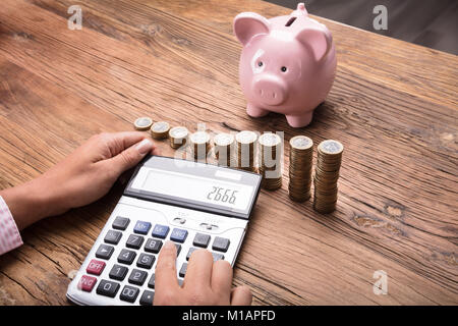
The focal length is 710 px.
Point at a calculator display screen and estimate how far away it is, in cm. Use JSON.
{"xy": [198, 188], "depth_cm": 69.6}
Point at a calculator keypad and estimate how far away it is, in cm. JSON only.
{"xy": [142, 259], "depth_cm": 63.7}
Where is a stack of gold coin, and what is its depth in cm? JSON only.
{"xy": [327, 175], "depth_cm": 65.5}
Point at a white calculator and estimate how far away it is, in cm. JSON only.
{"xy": [163, 219], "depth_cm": 67.4}
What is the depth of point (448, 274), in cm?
62.8
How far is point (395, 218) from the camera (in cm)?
67.6
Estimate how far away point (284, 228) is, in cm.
67.5
